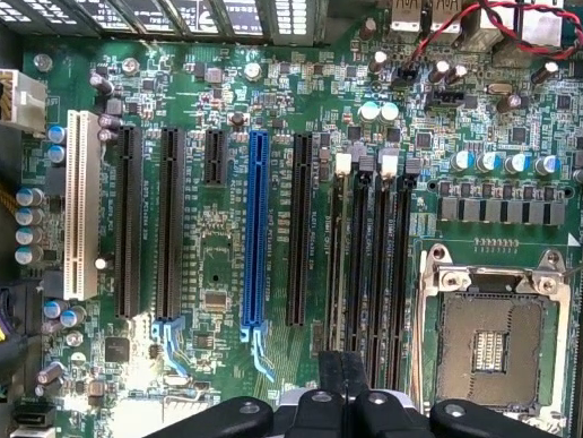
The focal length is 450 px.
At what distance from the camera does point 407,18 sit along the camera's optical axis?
0.636ft

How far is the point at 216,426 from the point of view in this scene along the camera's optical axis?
0.094 meters

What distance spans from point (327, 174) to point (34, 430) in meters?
0.184

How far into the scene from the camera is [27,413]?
0.679 ft

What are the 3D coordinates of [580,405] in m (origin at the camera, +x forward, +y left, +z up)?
(0.207, -0.140, -0.091)

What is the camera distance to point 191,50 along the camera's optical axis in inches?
8.34

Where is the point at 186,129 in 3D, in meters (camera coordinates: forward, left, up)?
(0.212, 0.049, 0.042)

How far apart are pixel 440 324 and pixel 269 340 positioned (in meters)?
0.082

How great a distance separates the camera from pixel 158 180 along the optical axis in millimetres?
212

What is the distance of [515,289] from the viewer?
0.683ft

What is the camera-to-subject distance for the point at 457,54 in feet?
0.687

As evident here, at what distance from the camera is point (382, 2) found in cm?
19.8

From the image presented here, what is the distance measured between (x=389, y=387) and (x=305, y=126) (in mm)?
130

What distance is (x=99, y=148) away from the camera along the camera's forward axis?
20.9 cm

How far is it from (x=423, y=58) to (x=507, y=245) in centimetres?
9.7

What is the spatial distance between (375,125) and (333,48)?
0.041 metres

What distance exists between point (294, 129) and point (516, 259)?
0.123 metres

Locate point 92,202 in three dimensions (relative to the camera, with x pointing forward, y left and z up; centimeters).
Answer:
(20.5, 9.1, 0.8)
